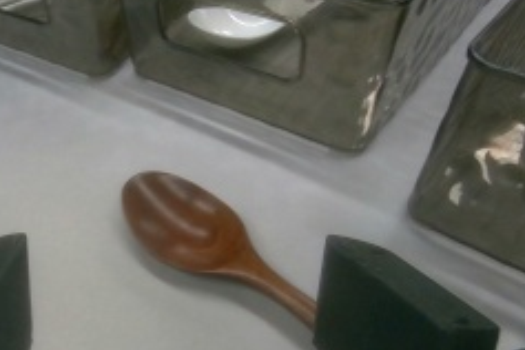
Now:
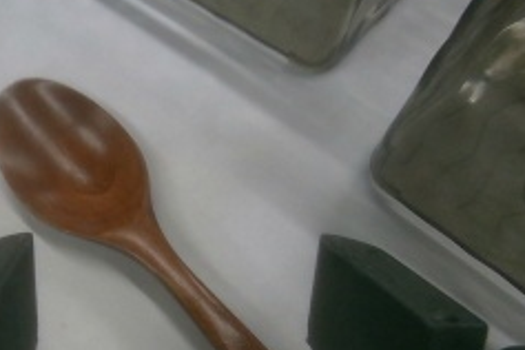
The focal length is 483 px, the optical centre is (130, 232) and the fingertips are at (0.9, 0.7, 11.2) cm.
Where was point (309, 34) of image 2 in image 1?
[342, 130]
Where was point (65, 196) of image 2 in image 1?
[188, 247]
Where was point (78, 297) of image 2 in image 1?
[203, 323]
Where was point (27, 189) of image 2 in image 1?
[159, 246]
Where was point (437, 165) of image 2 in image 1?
[457, 202]
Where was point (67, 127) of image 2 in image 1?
[186, 201]
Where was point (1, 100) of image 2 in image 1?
[131, 186]
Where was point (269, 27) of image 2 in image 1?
[311, 129]
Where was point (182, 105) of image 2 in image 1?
[257, 185]
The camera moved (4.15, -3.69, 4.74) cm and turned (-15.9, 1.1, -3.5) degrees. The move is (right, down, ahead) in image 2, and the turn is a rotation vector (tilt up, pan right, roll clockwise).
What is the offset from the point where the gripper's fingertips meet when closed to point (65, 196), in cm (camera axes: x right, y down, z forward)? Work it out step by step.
Same point in image 1: (188, 247)
Lens distortion: small
With the camera's turn undone = (188, 247) rotated by (15.9, -1.1, 3.5) degrees = (183, 114)
Disparity in x = 183 - 65 = 118 px
Pixels from centre = 183 - 130 = 53 px
Depth = (focal length * move right - pixels from centre * move ahead) / disparity = (483 * 4.15 - 53 * 4.74) / 118 = (2004.45 - 251.22) / 118 = 1753.23 / 118 = 14.9 cm
Right of the camera = (x - centre x) * depth / focal length = (65 - 130) * 14.9 / 483 = -2.0 cm
Down from the camera = (y - centre y) * depth / focal length = (196 - 232) * 14.9 / 483 = -1.1 cm
Offset = (right, down, depth) - fingertips = (-2.0, -1.1, 14.9) - (0.9, 0.7, 11.2) = (-2.9, -1.8, 3.7) cm
If I closed now, would that point be between the fingertips? no
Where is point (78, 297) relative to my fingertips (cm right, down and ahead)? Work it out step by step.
Same point in image 1: (203, 323)
Lens distortion: small
With the camera's turn undone = (203, 323) rotated by (15.9, -1.1, 3.5) degrees = (191, 192)
Disparity in x = 191 - 78 = 113 px
Pixels from centre = 191 - 130 = 61 px
Depth = (focal length * move right - pixels from centre * move ahead) / disparity = (483 * 4.15 - 61 * 4.74) / 113 = (2004.45 - 289.14) / 113 = 1715.31 / 113 = 15.2 cm
Right of the camera = (x - centre x) * depth / focal length = (78 - 130) * 15.2 / 483 = -1.6 cm
Down from the camera = (y - centre y) * depth / focal length = (297 - 232) * 15.2 / 483 = 2.0 cm
Offset = (right, down, depth) - fingertips = (-1.6, 2.0, 15.2) - (0.9, 0.7, 11.2) = (-2.5, 1.3, 4.0) cm
If I closed now, would that point be between the fingertips? no
